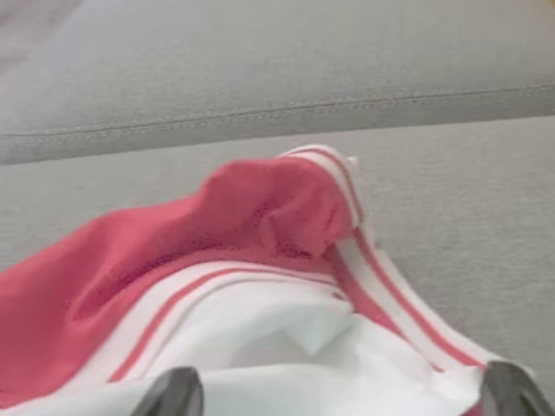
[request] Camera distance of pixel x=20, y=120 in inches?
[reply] 23.9
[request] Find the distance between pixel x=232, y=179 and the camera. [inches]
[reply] 8.9
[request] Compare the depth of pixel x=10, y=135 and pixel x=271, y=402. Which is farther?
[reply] pixel x=10, y=135
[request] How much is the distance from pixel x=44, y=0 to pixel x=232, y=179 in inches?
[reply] 105.3
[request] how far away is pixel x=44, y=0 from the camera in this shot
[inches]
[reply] 105.3
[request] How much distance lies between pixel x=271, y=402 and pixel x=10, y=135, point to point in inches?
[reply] 19.2
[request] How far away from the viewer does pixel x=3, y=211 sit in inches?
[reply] 13.6
